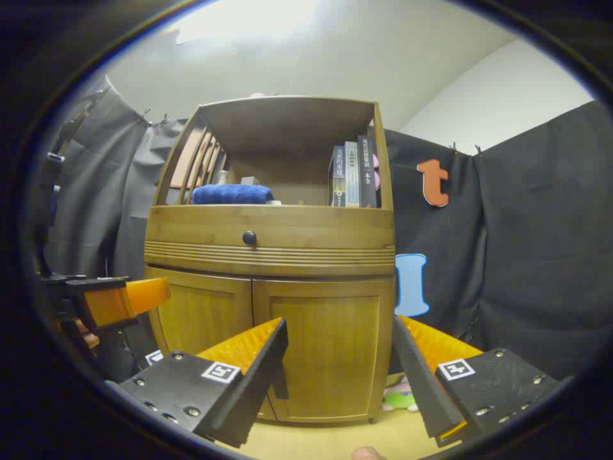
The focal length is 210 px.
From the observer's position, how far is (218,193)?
42.5 centimetres

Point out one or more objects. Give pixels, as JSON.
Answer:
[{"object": "yellow floor", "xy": [313, 438]}]

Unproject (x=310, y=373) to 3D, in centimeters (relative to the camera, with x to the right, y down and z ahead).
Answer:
(-0.7, 32.8, 32.4)

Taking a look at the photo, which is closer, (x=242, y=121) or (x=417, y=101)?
(x=242, y=121)

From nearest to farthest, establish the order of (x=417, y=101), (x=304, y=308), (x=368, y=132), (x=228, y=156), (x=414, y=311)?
(x=304, y=308)
(x=368, y=132)
(x=414, y=311)
(x=228, y=156)
(x=417, y=101)

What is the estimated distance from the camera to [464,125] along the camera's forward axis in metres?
1.198

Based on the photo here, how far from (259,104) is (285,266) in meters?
0.641

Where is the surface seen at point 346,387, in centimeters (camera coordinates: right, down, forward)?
(6.7, 38.2, 31.3)

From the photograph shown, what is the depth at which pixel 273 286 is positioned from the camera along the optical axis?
35.6cm

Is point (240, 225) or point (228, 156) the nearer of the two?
point (240, 225)

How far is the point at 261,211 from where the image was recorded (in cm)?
39.6

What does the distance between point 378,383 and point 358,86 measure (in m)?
2.951

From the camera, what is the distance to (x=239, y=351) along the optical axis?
95mm

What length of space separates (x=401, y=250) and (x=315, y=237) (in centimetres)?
59.1

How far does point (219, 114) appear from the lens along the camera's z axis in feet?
2.065

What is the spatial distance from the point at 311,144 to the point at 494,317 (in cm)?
127.4

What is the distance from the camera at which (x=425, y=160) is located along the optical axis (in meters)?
0.966

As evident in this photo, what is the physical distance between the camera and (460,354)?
66 millimetres
